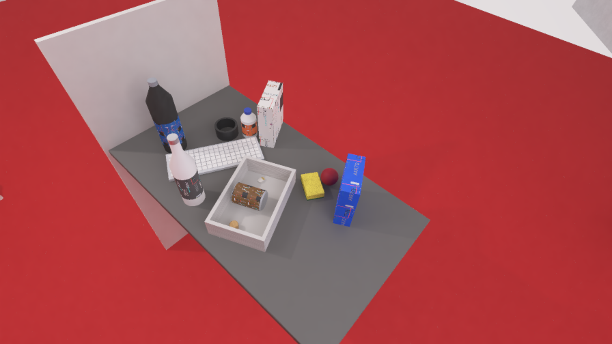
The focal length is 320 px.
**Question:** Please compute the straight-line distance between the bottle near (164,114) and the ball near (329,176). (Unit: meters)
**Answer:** About 0.6m.

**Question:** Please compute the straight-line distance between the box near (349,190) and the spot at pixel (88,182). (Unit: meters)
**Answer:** About 2.1m.

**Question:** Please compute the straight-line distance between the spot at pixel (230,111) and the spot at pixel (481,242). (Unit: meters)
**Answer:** About 1.8m.

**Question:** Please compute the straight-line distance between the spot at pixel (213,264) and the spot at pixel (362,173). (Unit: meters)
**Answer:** About 1.3m.

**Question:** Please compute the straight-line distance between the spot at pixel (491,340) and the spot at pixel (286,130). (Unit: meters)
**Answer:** About 1.6m.

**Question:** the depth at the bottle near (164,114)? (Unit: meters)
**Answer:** About 1.1m.

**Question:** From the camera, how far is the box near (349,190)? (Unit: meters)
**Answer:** About 1.0m.

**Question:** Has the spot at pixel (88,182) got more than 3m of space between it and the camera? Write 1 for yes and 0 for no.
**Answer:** 0

